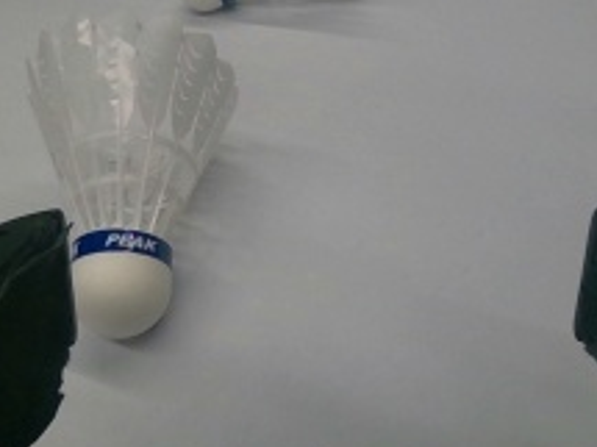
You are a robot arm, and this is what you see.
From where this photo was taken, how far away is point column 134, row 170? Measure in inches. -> Maybe 6.0 in.
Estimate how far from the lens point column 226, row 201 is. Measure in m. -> I'd say 0.192 m.
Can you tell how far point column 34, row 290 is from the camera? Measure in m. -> Point column 34, row 290 sits about 0.075 m away.
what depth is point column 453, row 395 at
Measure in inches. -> It's 5.7 in away.
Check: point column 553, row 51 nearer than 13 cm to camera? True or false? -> false
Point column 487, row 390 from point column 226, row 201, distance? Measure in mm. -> About 94 mm, straight-line.
